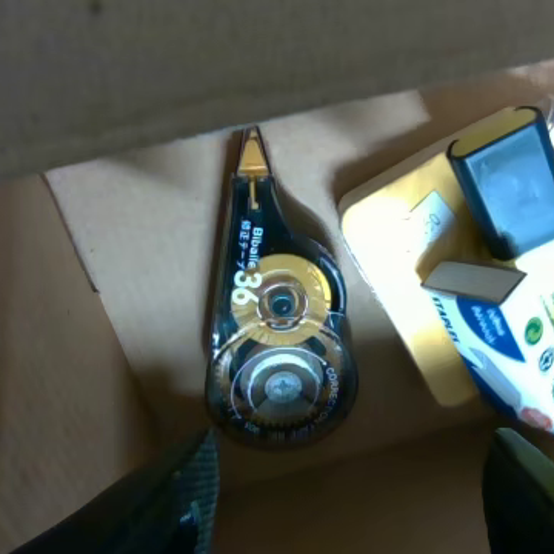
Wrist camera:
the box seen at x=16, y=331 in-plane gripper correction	7.0 centimetres to the left, then 1.5 centimetres up
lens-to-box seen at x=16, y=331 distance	10.5 centimetres
